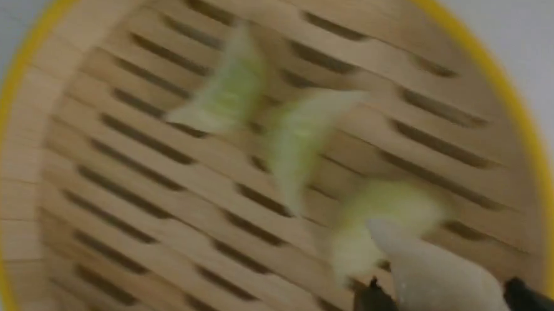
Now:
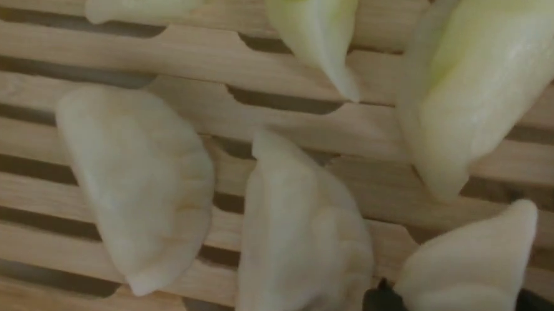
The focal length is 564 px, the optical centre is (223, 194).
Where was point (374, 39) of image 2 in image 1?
[321, 185]
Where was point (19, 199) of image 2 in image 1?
[99, 204]
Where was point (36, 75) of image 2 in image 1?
[130, 135]
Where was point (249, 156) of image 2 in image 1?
[234, 224]
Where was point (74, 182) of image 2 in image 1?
[133, 205]
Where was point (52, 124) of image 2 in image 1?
[130, 167]
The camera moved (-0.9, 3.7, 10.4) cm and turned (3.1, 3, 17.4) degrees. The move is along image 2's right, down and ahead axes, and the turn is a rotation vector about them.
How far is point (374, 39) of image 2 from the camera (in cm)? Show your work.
Same point in image 1: (321, 185)
Lens distortion: small
Corrected for the turn = (321, 185) rotated by (-3.1, -3, -17.4) degrees = (289, 191)
Parallax in y = 191 - 39 = 152 px
Pixels from centre = 191 - 194 = -3 px
Depth = (focal length · move down - pixels from centre · move ahead) / parallax = (564 · 3.7 - (-3) · 10.4) / 152 = (2086.8 - (-31.2)) / 152 = 2118 / 152 = 13.9 cm
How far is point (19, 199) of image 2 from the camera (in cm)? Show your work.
Same point in image 1: (99, 204)
Lens distortion: small
Corrected for the turn = (99, 204) rotated by (-3.1, -3, -17.4) degrees = (81, 276)
Parallax in y = 276 - 199 = 77 px
Pixels from centre = 276 - 194 = 82 px
Depth = (focal length · move down - pixels from centre · move ahead) / parallax = (564 · 3.7 - 82 · 10.4) / 77 = (2086.8 - 852.8) / 77 = 1234 / 77 = 16.0 cm
